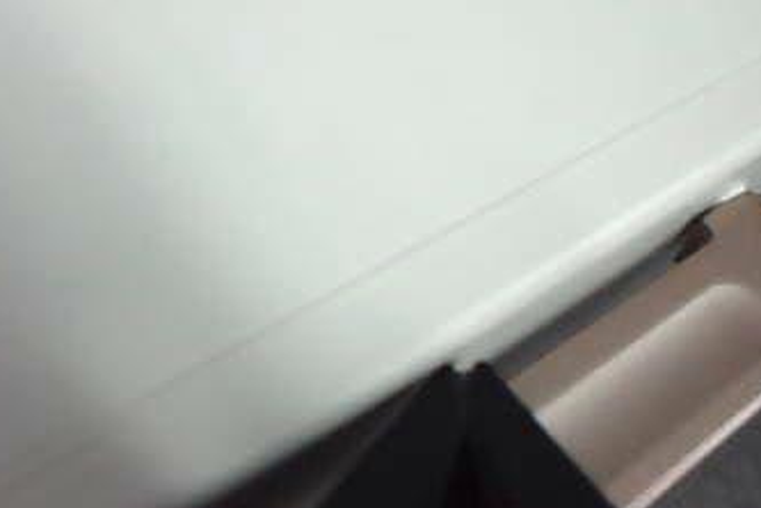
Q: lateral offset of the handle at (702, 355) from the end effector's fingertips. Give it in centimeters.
right: 3.1 centimeters
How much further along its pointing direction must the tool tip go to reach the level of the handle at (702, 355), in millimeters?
18 millimeters
